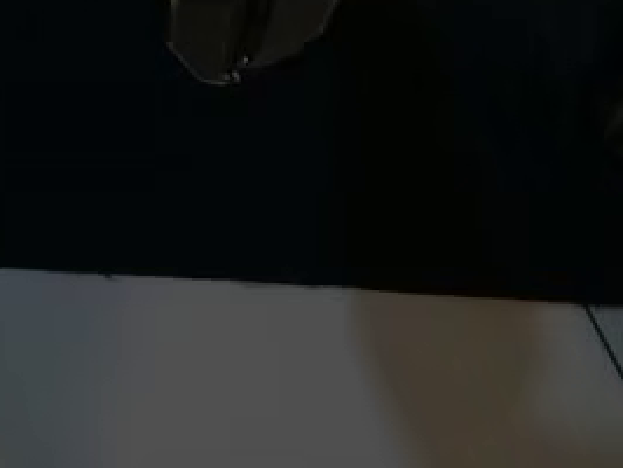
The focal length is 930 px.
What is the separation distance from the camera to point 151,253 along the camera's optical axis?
677 millimetres

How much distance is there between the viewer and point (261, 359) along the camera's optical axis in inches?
26.98

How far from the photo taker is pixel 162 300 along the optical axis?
0.68 m

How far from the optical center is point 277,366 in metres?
0.69

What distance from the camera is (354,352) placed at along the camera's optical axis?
688mm

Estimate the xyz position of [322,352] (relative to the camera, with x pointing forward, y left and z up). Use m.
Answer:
(0.688, -0.006, -0.085)

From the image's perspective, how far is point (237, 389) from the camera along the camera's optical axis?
2.248ft

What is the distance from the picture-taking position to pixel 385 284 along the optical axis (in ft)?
2.27

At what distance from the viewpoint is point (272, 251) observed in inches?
26.92

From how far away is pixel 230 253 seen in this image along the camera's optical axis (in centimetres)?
68.1

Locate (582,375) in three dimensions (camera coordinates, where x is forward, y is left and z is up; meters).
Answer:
(0.698, -0.187, -0.098)

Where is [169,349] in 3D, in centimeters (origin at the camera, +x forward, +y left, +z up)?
(68.0, 10.5, -8.5)
